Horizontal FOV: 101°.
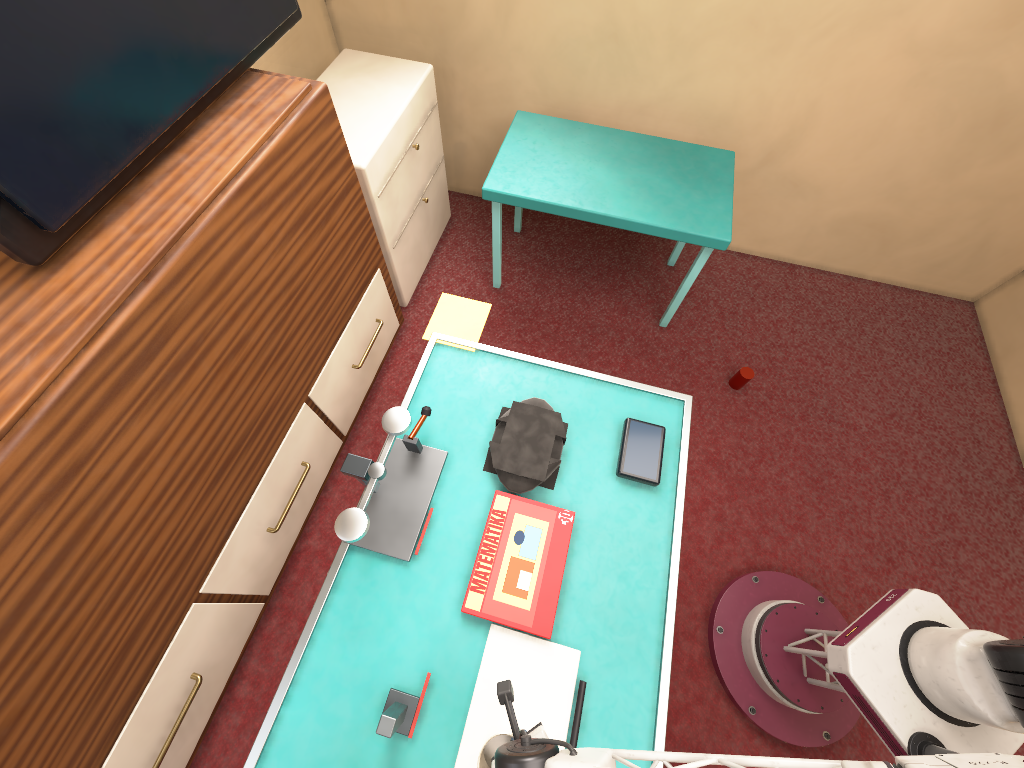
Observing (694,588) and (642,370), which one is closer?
(694,588)

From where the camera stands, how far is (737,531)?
1.831 m

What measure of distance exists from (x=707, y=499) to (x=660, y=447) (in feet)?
2.926

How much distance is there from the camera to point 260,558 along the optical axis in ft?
4.906

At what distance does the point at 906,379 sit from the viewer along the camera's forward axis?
221.2cm

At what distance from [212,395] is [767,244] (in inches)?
111.05

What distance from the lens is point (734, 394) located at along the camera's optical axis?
2.140 meters

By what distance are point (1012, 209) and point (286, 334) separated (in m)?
3.228

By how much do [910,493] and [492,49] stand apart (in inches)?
111.43

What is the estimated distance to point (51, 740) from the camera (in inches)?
36.09

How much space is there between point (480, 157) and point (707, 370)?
5.840 ft

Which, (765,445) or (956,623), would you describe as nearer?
(956,623)

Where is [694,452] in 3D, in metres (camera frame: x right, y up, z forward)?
(0.860, -0.323, 1.991)

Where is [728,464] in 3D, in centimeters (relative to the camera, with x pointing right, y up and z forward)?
(100.9, -37.5, 196.9)

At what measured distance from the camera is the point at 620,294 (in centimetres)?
241.6

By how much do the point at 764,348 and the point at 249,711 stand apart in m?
2.769

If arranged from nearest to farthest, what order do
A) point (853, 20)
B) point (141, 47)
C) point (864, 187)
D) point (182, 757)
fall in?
point (141, 47) < point (182, 757) < point (853, 20) < point (864, 187)

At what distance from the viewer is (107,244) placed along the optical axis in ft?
2.967

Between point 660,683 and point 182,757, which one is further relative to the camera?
point 182,757

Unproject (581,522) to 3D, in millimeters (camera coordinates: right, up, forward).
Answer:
(186, -371, 1132)

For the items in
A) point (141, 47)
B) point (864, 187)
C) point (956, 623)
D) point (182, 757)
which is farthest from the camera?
point (864, 187)

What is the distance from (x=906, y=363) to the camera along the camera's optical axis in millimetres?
2258

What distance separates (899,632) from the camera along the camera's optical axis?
1056 mm
